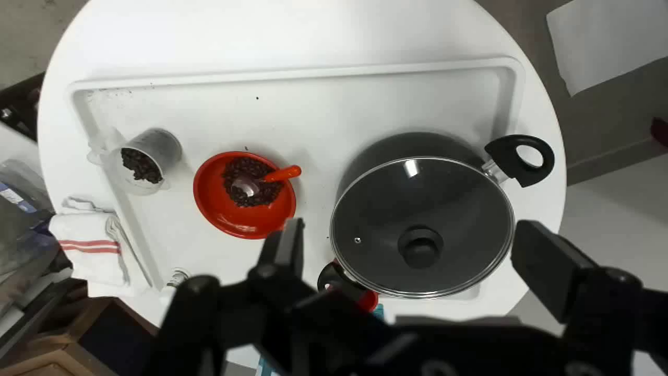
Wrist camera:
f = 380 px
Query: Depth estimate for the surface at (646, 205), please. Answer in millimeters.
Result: 1247
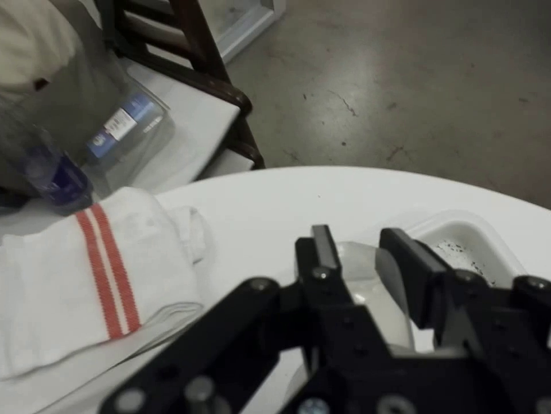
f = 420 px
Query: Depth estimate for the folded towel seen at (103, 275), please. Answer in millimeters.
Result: 360
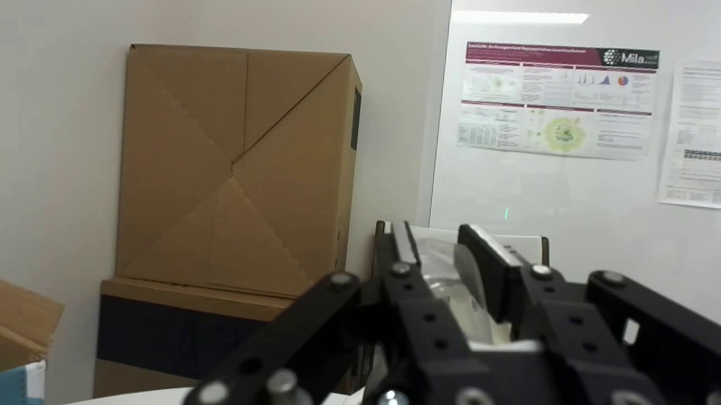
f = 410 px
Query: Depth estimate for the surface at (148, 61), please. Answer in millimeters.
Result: 1074
